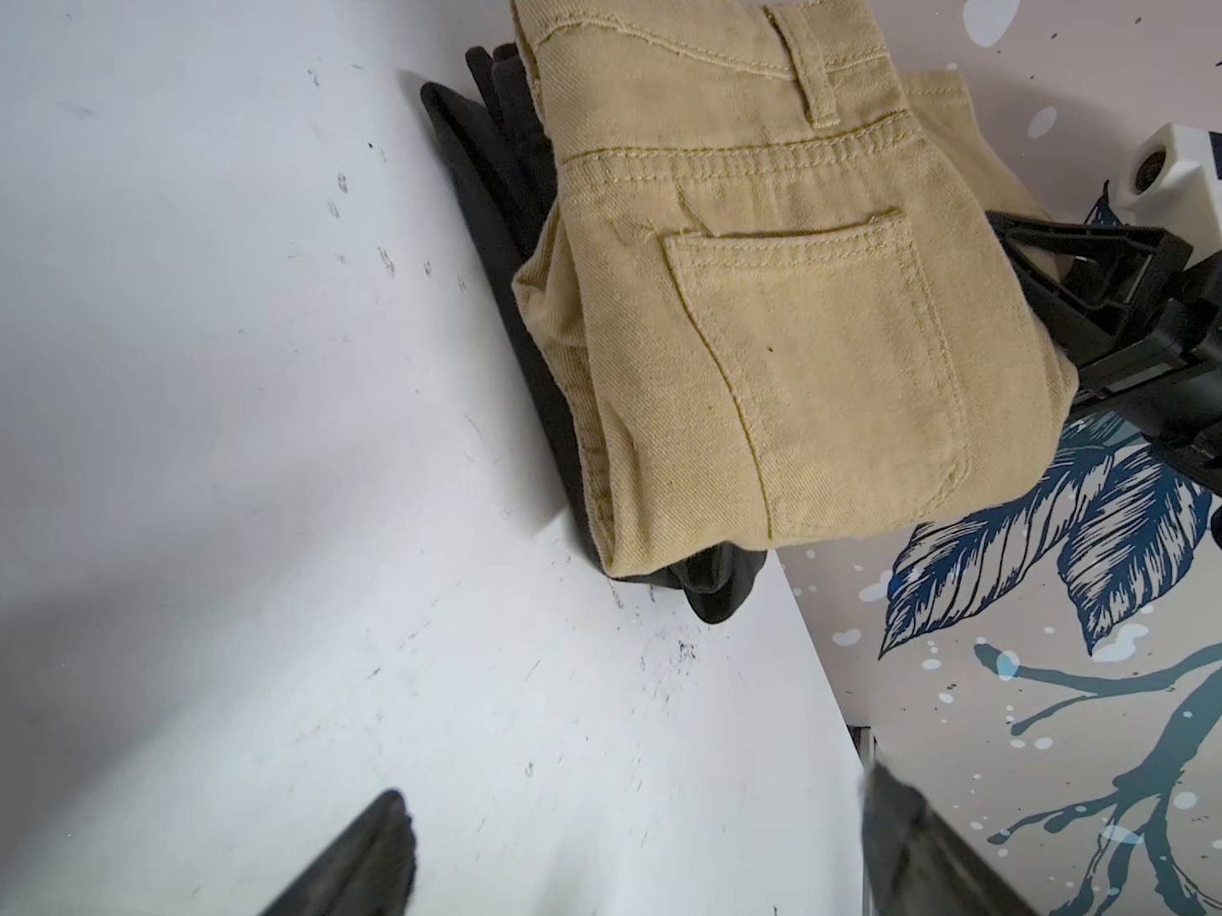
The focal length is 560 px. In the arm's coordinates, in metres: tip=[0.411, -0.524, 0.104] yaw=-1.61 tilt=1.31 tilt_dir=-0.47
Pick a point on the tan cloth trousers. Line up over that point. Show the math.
Tan cloth trousers: pixel (808, 366)
Going straight down, the gripper lands at: (352, 834)
Offset right in the image: about 0.068 m
Offset up in the image: about 0.141 m
Image right, in the arm's axes = (cos(yaw), sin(yaw)) = (cos(-1.61), sin(-1.61)) = (-0.039, -0.999)
Image up, in the arm's axes = (-sin(yaw), cos(yaw)) = (0.999, -0.039)
Move = offset right * image right + offset up * image up = 0.068 * (-0.039, -0.999) + 0.141 * (0.999, -0.039) = (0.138, -0.073) m
Goal = tip + move = (0.411, -0.524) + (0.138, -0.073) = (0.549, -0.597) m
Distance to move = sqrt(0.138^2 + (-0.073)^2) = 0.156 m
Lined up before moving (within 0.02 m)? 0.156 >= 0.02, so no
